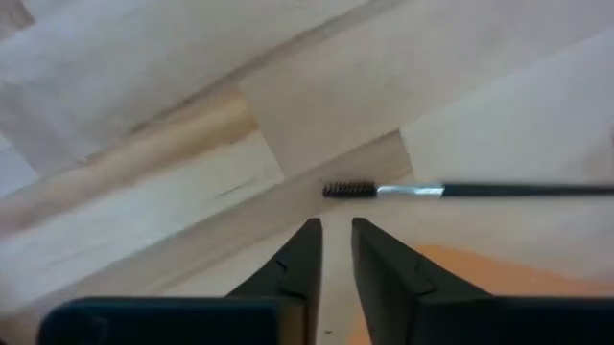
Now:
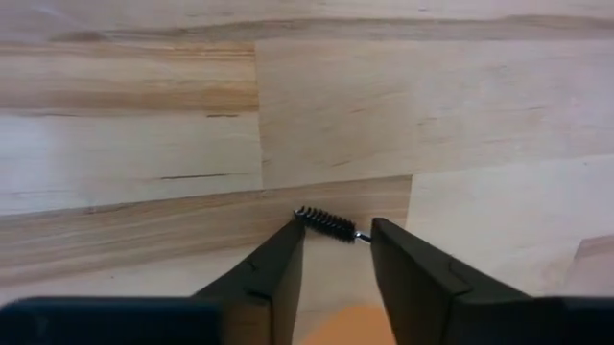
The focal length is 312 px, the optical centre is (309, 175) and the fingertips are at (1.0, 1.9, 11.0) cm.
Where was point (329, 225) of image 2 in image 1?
[351, 191]
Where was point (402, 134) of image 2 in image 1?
[374, 102]
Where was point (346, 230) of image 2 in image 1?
[367, 190]
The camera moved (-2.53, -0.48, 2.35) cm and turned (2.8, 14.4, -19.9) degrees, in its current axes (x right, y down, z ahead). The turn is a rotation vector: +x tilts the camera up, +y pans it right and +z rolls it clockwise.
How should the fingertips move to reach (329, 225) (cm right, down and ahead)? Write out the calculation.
Match in image 1: (351, 191)
Lens distortion: small
Without the rotation = (351, 191) rotated by (-2.8, -14.4, 19.9) degrees = (263, 206)
Shift in x = 263 - 329 = -66 px
Pixels from centre = 263 - 309 = -46 px
Depth = (focal length * move right - pixels from centre * move ahead) / shift = (312 * (-2.53) - (-46) * 2.35) / (-66) = (-789.36 - (-108.1)) / (-66) = -681.26 / (-66) = 10.3 cm
Right of the camera = (x - centre x) * depth / focal length = (329 - 309) * 10.3 / 312 = 0.7 cm
Down from the camera = (y - centre y) * depth / focal length = (225 - 175) * 10.3 / 312 = 1.7 cm
From the fingertips = (right, down, depth) - fingertips = (0.7, 1.7, 10.3) - (1.0, 1.9, 11.0) = (-0.3, -0.2, -0.7) cm
Would the fingertips close on that exact spot? yes
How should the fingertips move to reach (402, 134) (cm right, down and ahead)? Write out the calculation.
Match in image 1: (374, 102)
Lens distortion: small
Without the rotation = (374, 102) rotated by (-2.8, -14.4, 19.9) degrees = (313, 132)
Shift in x = 313 - 402 = -89 px
Pixels from centre = 313 - 309 = 4 px
Depth = (focal length * move right - pixels from centre * move ahead) / shift = (312 * (-2.53) - 4 * 2.35) / (-89) = (-789.36 - 9.4) / (-89) = -798.76 / (-89) = 9.0 cm
Right of the camera = (x - centre x) * depth / focal length = (402 - 309) * 9.0 / 312 = 2.7 cm
Down from the camera = (y - centre y) * depth / focal length = (134 - 175) * 9.0 / 312 = -1.2 cm
From the fingertips = (right, down, depth) - fingertips = (2.7, -1.2, 9.0) - (1.0, 1.9, 11.0) = (1.7, -3.1, -2.0) cm
Would the fingertips close on that exact spot? no
